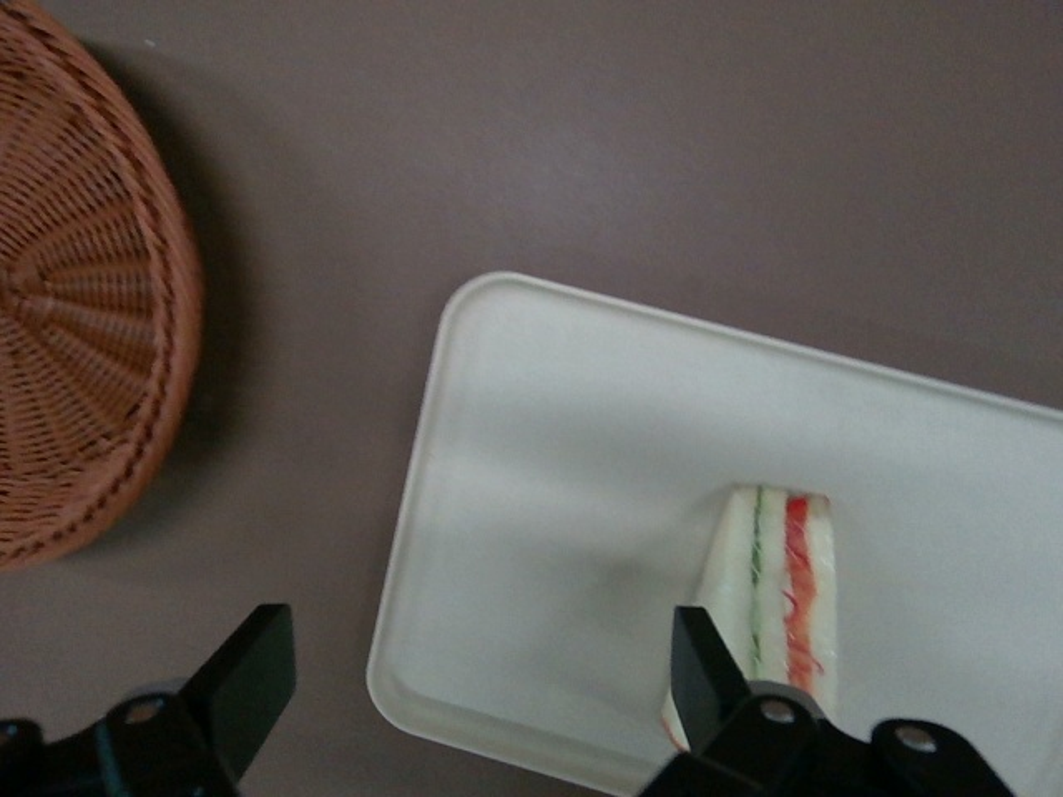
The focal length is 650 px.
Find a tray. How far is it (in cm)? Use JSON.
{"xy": [592, 424], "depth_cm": 33.2}
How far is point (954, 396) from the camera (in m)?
0.309
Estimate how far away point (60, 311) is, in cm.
34.3
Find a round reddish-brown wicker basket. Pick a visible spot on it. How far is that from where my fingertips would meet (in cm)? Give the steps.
Where the fingertips would meet: at (488, 613), depth ≈ 16.3 cm
Round reddish-brown wicker basket: at (97, 253), depth ≈ 33.3 cm
Forward = object depth − fingertip depth = 33.3 − 16.3 = 17.0 cm
Right of the fingertips ≈ -21.7 cm
Down from the fingertips ≈ -13.3 cm
Straight-line distance = √(forward² + right² + down²) = √(17.0² + (-21.7)² + (-13.3)²) = 30.6 cm
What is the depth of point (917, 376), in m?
0.310
